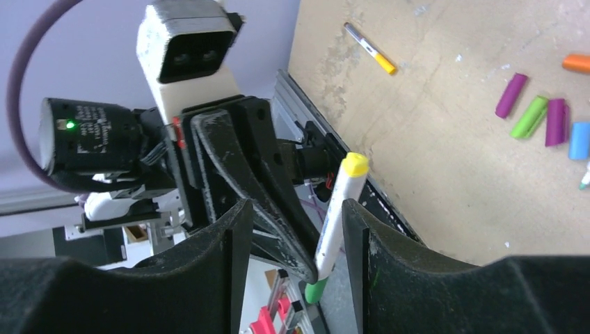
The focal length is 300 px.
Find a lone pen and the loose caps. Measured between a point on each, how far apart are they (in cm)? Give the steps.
Lone pen: at (371, 47), depth ≈ 44.9 cm
Loose caps: at (555, 122), depth ≈ 25.6 cm
Difference across the image ≈ 18.3 cm
Depth difference = 44.9 - 25.6 = 19.3 cm
Distance = sqrt(difference across the image^2 + depth difference^2) = sqrt(18.3^2 + 19.3^2) = 26.6 cm
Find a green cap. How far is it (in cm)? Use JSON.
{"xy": [316, 289], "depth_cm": 19.2}
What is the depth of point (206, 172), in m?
0.193
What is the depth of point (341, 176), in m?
0.143
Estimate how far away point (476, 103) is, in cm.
32.6
